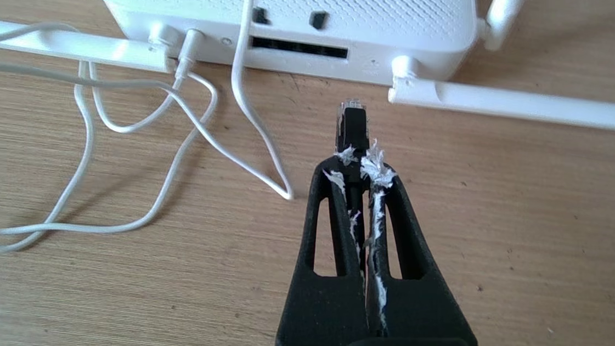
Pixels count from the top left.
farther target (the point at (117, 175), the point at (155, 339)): point at (117, 175)
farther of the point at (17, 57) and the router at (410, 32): point at (17, 57)
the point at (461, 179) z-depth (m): 0.19
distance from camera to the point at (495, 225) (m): 0.18
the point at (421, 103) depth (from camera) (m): 0.18
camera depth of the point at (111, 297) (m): 0.17
